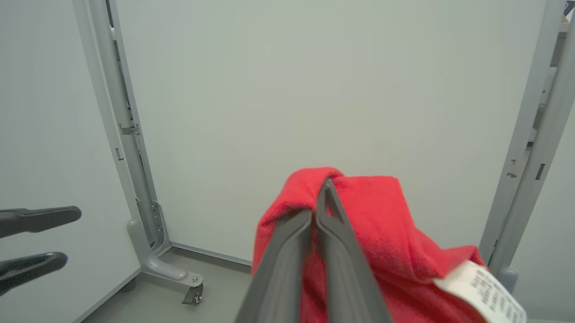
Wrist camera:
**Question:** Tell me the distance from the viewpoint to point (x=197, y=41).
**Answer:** About 63.6 cm.

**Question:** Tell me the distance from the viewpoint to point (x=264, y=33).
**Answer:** About 57.2 cm.

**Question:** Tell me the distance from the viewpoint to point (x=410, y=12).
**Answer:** About 46.4 cm.

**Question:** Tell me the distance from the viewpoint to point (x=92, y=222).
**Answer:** About 67.3 cm.

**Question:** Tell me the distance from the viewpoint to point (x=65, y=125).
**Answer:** About 59.5 cm.

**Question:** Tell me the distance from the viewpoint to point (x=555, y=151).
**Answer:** About 45.2 cm.

